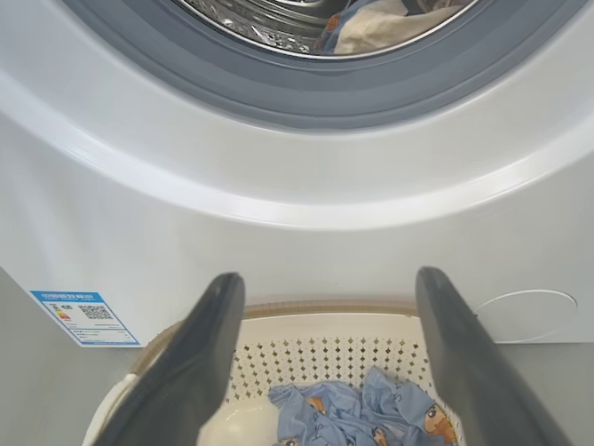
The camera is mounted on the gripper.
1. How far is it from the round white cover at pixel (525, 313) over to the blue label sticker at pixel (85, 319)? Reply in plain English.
Going straight from the round white cover at pixel (525, 313) to the blue label sticker at pixel (85, 319) covers 436 mm.
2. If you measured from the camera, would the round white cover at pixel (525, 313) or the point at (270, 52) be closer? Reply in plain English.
Between the round white cover at pixel (525, 313) and the point at (270, 52), the lens is nearest to the point at (270, 52).
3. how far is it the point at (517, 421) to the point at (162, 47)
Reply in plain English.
The point at (162, 47) lies at a distance from the point at (517, 421) of about 262 mm.
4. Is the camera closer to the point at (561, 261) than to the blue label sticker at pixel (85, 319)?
Yes
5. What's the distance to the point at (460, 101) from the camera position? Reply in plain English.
In camera coordinates, the point at (460, 101) has a depth of 269 mm.
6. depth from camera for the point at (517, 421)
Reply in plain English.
The estimated depth of the point at (517, 421) from the camera is 62 mm.
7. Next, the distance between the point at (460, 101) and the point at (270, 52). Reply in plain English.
The point at (460, 101) and the point at (270, 52) sit about 140 mm from each other.
